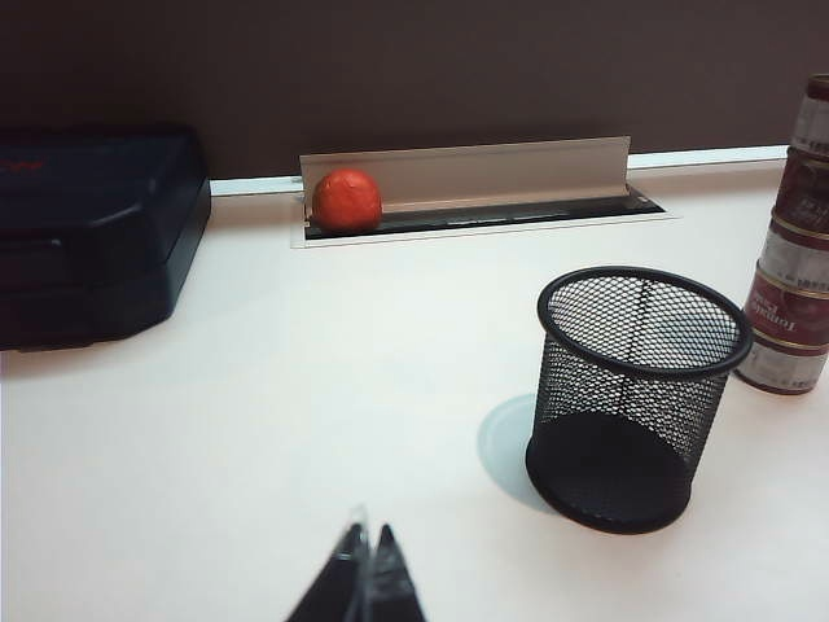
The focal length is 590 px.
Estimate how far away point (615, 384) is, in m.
0.24
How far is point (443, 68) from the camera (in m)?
0.62
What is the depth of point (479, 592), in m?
0.25
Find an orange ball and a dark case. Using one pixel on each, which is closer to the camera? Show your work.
Orange ball: pixel (347, 198), depth: about 57.0 cm
Dark case: pixel (91, 228), depth: about 38.1 cm
Comparison: 38.1 < 57.0
Closer: dark case
